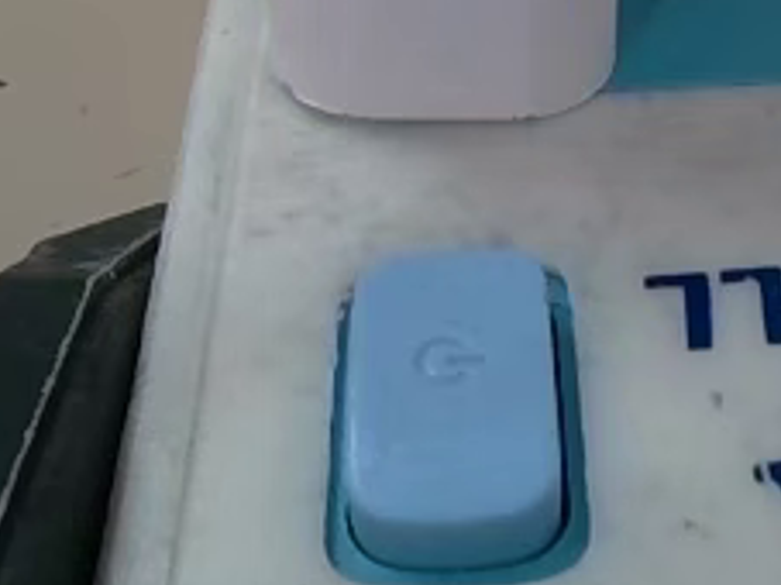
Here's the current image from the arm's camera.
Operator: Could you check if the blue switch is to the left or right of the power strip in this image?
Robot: left
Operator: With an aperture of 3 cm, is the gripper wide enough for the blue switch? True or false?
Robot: true
